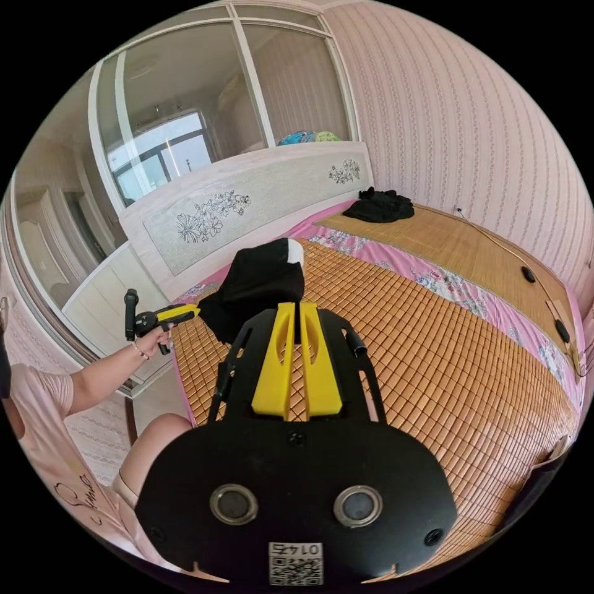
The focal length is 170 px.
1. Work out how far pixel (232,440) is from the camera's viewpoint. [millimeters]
42 mm
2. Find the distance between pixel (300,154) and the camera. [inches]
38.1 in
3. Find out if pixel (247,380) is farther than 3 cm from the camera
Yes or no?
yes
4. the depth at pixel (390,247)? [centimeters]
83.6 cm
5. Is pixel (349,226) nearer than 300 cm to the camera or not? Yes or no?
yes
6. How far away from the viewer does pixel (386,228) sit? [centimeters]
99.6 cm
